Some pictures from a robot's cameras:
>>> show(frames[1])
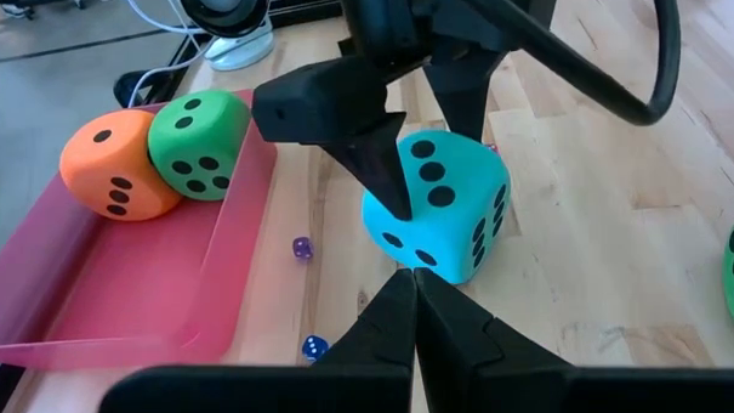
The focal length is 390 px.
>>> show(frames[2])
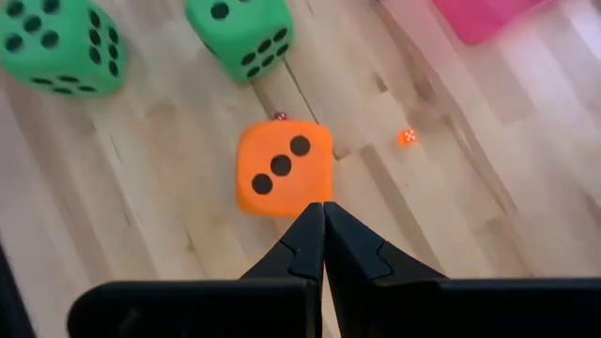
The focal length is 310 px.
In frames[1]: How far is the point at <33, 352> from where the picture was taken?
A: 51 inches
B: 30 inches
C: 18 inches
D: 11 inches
D
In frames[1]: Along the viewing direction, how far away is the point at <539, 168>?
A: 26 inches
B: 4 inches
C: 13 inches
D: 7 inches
C
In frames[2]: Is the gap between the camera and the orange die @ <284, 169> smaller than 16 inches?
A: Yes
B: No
A
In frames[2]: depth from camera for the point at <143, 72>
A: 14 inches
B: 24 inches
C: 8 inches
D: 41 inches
A
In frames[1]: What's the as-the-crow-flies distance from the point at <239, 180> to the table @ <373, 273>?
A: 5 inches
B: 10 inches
A
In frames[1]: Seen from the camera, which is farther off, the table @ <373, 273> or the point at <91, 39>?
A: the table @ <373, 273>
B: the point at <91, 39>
B
